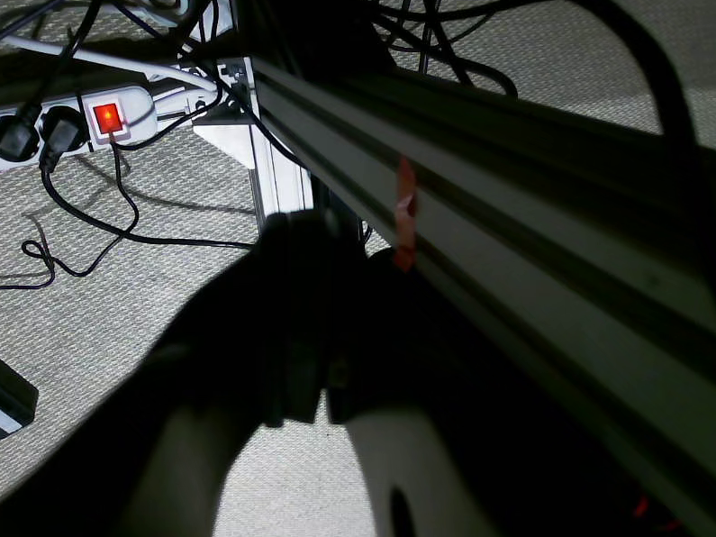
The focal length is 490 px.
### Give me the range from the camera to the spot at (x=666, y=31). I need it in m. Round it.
0.64 m.

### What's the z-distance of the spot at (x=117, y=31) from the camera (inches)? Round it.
16 in.

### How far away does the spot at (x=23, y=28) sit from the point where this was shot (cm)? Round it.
37 cm.

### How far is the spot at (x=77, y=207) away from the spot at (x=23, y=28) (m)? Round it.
0.18 m.

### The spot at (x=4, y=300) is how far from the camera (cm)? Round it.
50 cm.

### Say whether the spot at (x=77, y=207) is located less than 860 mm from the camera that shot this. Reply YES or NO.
YES.

